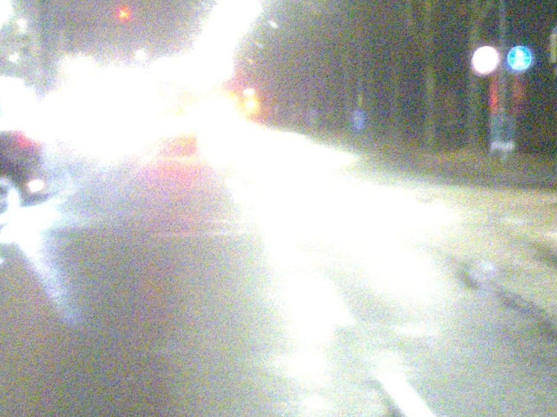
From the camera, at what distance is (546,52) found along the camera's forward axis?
52745 millimetres

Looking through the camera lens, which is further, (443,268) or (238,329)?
(443,268)

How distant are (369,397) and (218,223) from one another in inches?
600

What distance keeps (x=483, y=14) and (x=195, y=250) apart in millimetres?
32936

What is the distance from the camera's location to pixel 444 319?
14.9 meters

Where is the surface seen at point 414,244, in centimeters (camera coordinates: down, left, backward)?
(40, -151, -2248)

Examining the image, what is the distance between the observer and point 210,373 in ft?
38.7

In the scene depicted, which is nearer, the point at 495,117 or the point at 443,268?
the point at 443,268

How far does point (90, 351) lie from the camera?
1284cm

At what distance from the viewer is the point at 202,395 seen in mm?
10992

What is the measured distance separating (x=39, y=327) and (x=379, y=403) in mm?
3950

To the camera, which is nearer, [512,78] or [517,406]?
[517,406]

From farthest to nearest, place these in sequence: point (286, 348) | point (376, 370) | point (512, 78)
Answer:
point (512, 78), point (286, 348), point (376, 370)

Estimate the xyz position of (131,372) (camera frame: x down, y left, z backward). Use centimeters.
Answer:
(98, 88, -1213)

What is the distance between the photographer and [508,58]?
52.9 metres

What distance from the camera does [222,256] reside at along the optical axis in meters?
20.4

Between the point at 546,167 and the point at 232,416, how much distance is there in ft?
129

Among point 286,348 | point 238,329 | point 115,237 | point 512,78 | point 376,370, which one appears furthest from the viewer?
point 512,78

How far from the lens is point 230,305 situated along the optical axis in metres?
15.5

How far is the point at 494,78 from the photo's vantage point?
53053mm

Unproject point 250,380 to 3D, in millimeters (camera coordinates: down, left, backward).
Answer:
(990, 164, -11656)

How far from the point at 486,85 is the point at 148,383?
4231 centimetres

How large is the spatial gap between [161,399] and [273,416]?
0.85m
